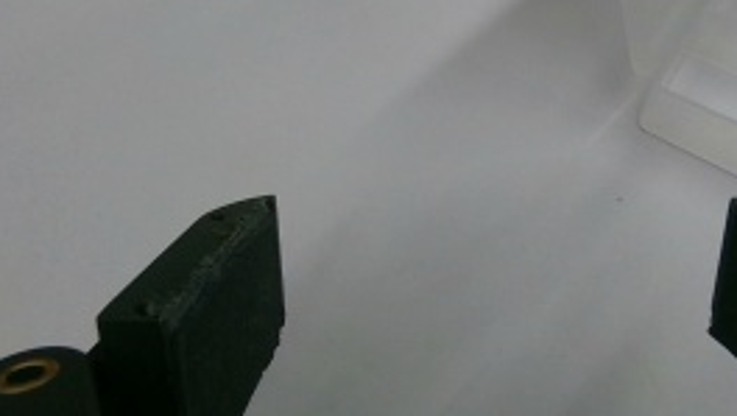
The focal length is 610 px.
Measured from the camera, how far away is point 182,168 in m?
0.190

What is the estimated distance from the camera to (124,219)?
0.183 m

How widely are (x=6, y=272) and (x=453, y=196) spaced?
124mm

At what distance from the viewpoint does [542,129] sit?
7.31 inches

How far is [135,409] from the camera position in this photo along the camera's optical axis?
70 millimetres

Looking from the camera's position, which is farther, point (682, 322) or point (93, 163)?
point (93, 163)

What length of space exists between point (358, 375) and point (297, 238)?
43mm

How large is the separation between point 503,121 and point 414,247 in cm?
5.3

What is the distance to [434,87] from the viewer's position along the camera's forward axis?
0.651ft

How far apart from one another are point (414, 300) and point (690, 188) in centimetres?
8.9

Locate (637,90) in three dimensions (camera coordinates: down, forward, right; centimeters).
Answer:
(-3.9, 19.1, 9.0)

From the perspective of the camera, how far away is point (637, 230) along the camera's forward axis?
16.5 cm

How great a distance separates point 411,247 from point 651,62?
0.295 feet

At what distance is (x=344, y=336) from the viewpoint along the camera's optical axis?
158 millimetres

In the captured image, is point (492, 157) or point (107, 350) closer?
point (107, 350)

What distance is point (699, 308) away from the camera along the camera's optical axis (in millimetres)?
151

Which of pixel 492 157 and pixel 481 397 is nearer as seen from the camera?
pixel 481 397

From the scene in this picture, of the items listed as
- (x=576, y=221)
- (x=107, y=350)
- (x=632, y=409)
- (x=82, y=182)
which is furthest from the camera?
(x=82, y=182)

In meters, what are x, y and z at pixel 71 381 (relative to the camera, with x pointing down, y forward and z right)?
(0.018, 0.066, -0.030)

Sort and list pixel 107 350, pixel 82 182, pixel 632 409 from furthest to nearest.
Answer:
pixel 82 182, pixel 632 409, pixel 107 350

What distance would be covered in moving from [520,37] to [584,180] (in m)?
0.062

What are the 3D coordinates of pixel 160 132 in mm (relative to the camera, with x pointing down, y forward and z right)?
(-24, 198, -64)

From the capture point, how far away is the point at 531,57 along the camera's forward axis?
20.3cm
